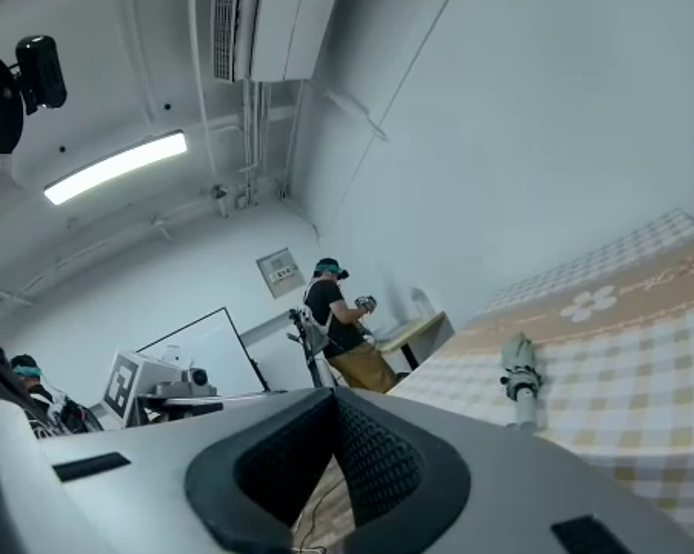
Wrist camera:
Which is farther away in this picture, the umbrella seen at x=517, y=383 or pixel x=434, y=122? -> Pixel x=434, y=122 is further away.
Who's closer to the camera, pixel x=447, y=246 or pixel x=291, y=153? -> That would be pixel x=447, y=246.
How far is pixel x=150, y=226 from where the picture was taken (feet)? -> Roughly 7.2 feet.
